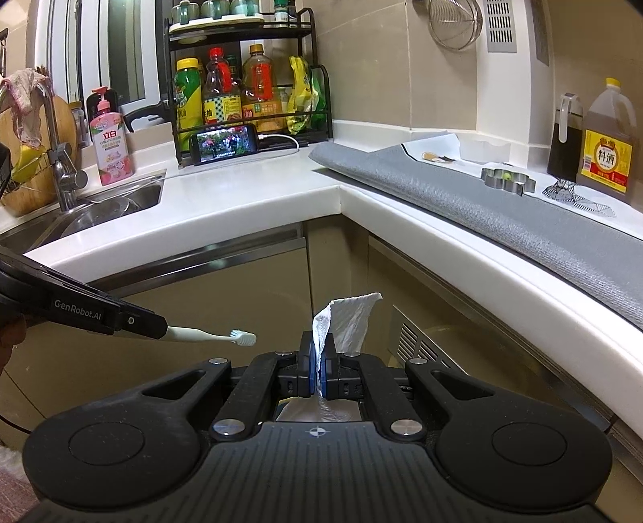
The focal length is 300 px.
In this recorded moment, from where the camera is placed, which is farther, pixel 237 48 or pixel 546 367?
pixel 237 48

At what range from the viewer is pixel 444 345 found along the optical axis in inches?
11.86

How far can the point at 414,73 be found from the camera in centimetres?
48.1

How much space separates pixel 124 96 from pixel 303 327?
0.915 m

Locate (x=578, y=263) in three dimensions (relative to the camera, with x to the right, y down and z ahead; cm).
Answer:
(18.9, -0.5, 16.2)

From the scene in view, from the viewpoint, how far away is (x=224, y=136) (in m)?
0.641

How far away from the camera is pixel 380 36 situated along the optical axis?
1.615ft

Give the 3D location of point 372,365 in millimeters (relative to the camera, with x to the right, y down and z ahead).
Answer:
(16, 31, 92)

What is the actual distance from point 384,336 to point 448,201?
23.2 cm

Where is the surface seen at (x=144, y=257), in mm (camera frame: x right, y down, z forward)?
(-206, -14, 309)

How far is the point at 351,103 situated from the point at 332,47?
7.28 inches

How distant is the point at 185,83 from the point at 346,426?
76.0 centimetres

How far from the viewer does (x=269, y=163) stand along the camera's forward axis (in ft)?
1.827

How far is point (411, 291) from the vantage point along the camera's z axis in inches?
13.33

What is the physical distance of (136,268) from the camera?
31.6 cm

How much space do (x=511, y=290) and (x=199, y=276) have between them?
343mm

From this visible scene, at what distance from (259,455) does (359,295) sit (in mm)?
429

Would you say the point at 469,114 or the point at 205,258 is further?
the point at 469,114

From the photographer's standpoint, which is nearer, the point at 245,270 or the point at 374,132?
the point at 245,270

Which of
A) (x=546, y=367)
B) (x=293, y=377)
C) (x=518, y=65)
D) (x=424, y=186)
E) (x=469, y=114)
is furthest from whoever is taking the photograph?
(x=469, y=114)

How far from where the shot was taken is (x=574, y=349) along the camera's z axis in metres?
0.138

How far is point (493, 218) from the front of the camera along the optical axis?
224mm

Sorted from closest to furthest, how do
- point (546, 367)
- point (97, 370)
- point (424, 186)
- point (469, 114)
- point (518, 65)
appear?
point (546, 367) → point (424, 186) → point (97, 370) → point (518, 65) → point (469, 114)
